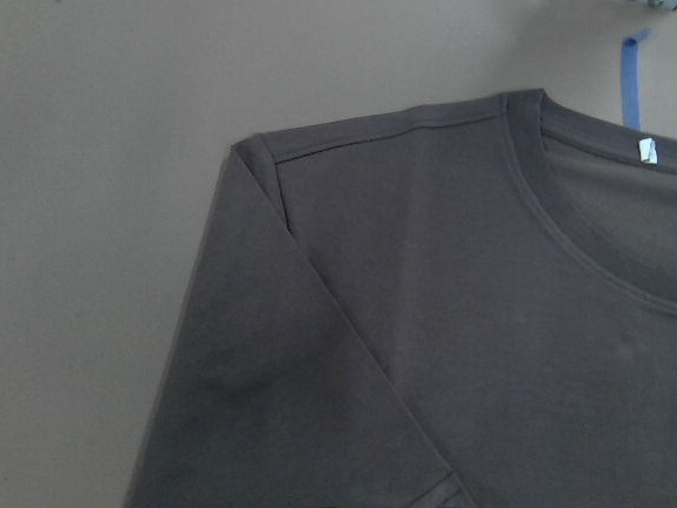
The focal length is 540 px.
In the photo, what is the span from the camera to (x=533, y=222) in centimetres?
27.0

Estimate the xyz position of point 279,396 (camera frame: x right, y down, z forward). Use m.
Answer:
(-0.025, 0.060, 0.230)

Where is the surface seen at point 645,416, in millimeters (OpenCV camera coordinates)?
(137, 72, 240)

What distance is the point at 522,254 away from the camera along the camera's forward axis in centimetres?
26.3

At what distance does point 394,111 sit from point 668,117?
158mm

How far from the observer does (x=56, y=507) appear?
209mm

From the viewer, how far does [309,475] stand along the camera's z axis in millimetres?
220

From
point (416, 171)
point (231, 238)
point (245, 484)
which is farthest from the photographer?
point (416, 171)

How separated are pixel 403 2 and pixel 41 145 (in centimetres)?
21.1

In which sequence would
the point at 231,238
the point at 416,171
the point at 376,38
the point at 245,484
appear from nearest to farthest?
1. the point at 245,484
2. the point at 231,238
3. the point at 416,171
4. the point at 376,38

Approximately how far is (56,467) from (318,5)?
264 millimetres

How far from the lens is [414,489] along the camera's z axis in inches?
8.68

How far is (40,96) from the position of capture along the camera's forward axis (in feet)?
0.89

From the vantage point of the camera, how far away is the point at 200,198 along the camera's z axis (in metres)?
0.26

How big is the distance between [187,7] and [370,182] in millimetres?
144

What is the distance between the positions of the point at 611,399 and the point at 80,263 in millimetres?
244

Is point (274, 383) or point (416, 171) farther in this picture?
point (416, 171)

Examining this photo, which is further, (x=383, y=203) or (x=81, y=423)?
(x=383, y=203)

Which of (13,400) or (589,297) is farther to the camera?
(589,297)

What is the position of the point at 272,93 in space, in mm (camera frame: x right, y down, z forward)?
(-35, -85, 286)

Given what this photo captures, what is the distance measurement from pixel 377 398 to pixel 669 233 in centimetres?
17.5

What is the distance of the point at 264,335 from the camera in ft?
0.78

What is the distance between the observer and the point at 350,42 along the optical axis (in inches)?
11.92
